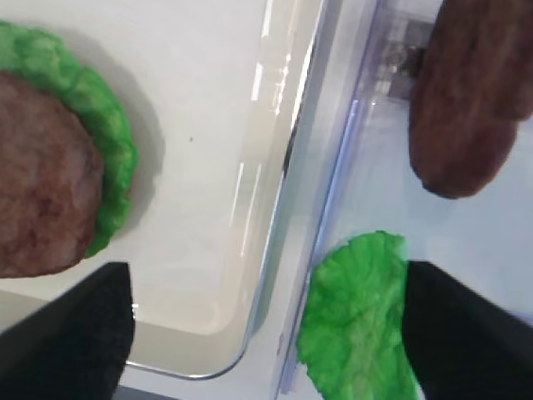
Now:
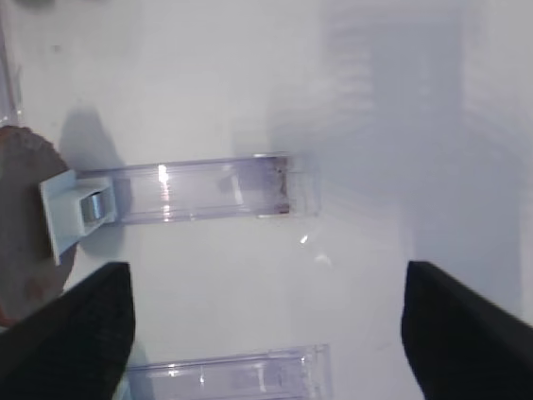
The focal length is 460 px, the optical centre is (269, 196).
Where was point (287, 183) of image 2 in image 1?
out of view
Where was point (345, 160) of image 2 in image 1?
out of view
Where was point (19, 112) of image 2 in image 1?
out of view
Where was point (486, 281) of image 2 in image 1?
out of view
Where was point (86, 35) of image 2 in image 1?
out of view
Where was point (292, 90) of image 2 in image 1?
out of view
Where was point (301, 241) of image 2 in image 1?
out of view
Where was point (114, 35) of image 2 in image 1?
out of view
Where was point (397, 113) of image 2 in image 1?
out of view
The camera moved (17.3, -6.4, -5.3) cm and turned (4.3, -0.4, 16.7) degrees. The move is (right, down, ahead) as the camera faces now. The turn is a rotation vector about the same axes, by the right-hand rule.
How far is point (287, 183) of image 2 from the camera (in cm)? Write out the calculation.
Match in image 1: out of view, so can't triangulate
Depth ≈ 26.6 cm
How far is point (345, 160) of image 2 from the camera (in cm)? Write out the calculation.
Match in image 1: out of view, so can't triangulate
Depth ≈ 26.2 cm
